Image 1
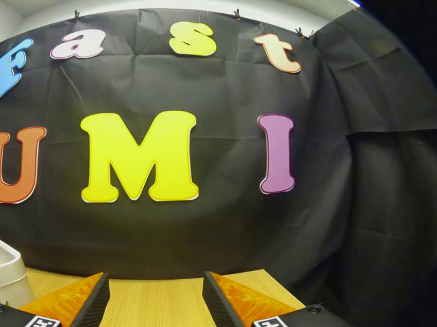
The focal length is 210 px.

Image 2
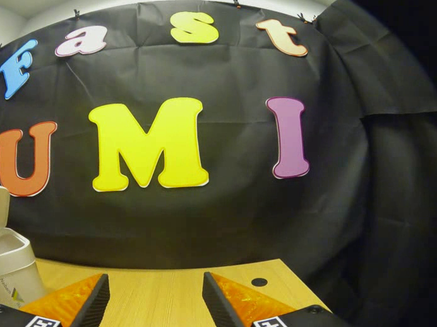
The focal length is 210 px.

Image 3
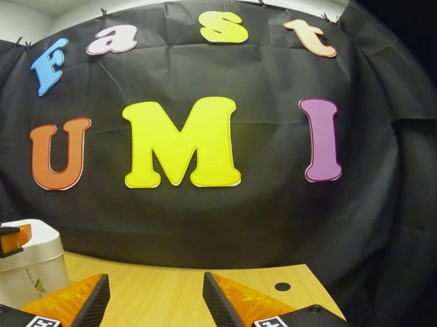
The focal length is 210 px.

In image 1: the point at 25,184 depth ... 45 cm
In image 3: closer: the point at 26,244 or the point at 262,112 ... The point at 26,244
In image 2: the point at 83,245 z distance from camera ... 53 cm
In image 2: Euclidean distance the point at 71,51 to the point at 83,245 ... 94 cm
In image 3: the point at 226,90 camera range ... 65 cm
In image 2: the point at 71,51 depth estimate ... 58 cm
